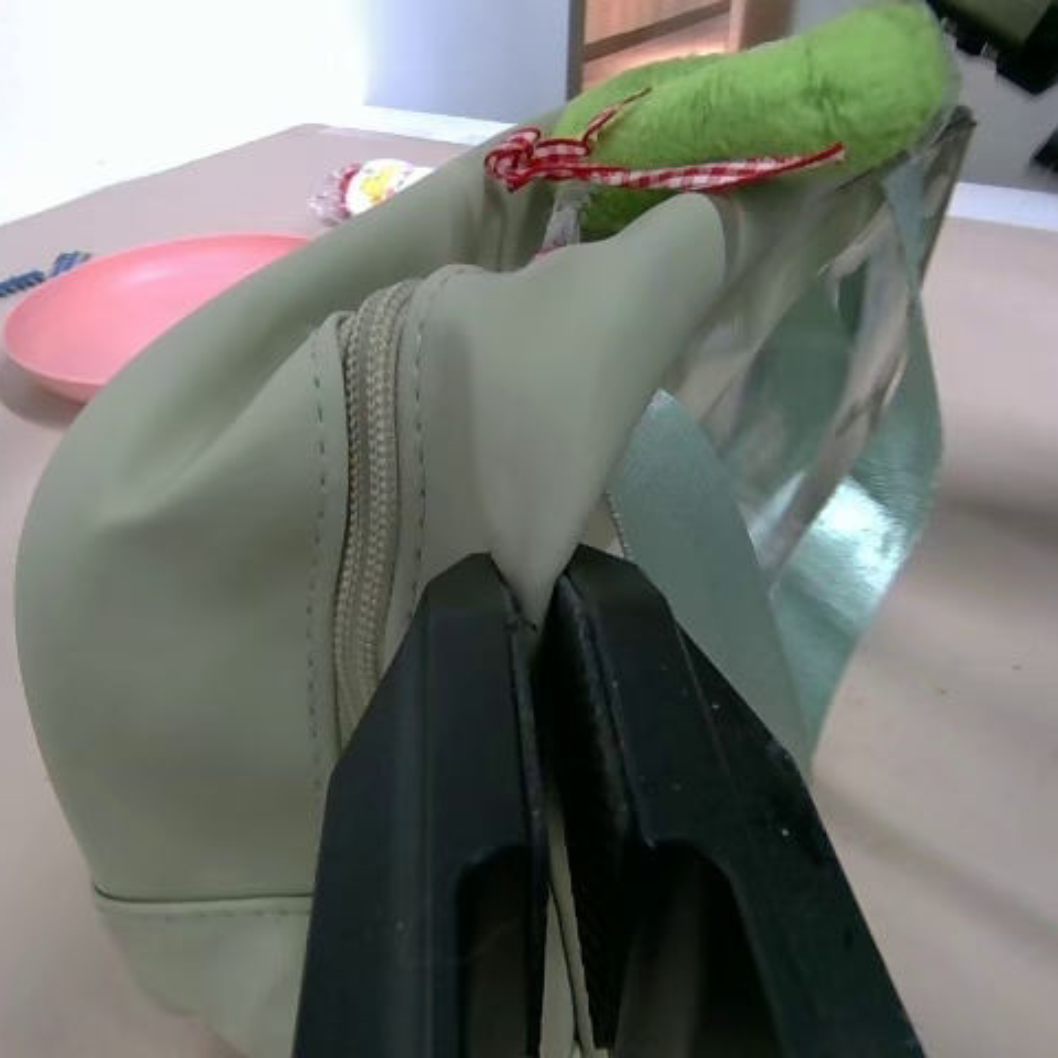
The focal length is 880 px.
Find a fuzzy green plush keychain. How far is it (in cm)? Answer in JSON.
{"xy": [836, 98], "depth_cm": 12.5}
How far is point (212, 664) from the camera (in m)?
0.113
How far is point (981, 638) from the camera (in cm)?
27.0
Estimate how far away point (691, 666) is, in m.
0.070
